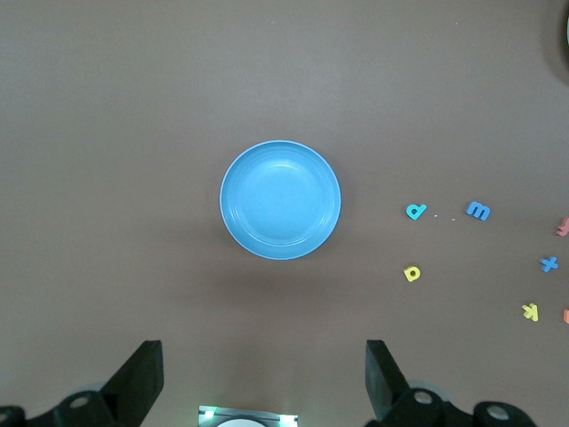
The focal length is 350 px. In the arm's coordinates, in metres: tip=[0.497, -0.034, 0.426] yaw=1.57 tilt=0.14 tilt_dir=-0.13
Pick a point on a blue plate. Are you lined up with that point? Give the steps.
Blue plate: at (279, 197)
Spot straight below the gripper: (285, 196)
Error right in the picture ≈ -0.010 m
Error up in the picture ≈ -0.002 m
Picture right, in the arm's axes = (cos(yaw), sin(yaw)) = (cos(1.57), sin(1.57)) = (0.001, 1.000)
Picture up, in the arm's axes = (-sin(yaw), cos(yaw)) = (-1.000, 0.001)
Move = error right × picture right + error up × picture up = -0.010 × (0.001, 1.000) + (-0.002) × (-1.000, 0.001) = (0.002, -0.010) m
Goal = tip + move = (0.497, -0.034) + (0.002, -0.010) = (0.499, -0.044) m
Distance to move = √(0.002² + (-0.010)²) = 0.010 m
Lined up (within 0.02 m)? 0.010 < 0.02, so yes
